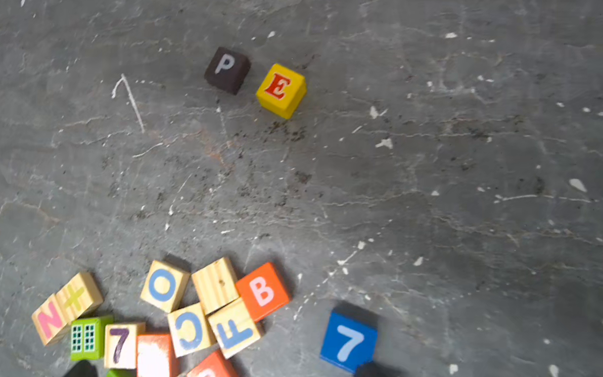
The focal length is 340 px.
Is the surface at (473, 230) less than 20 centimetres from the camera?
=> no
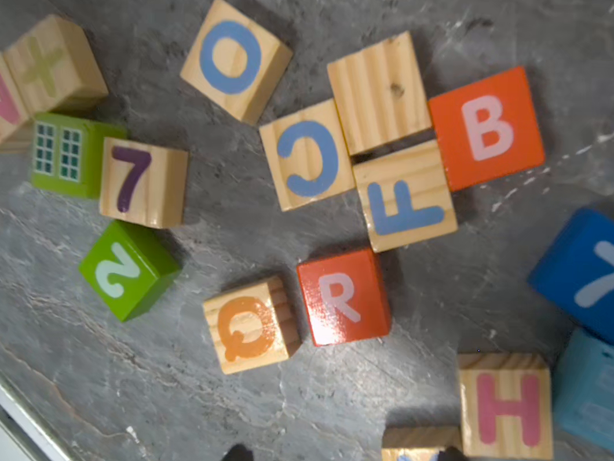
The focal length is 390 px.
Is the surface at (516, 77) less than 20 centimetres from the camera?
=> yes
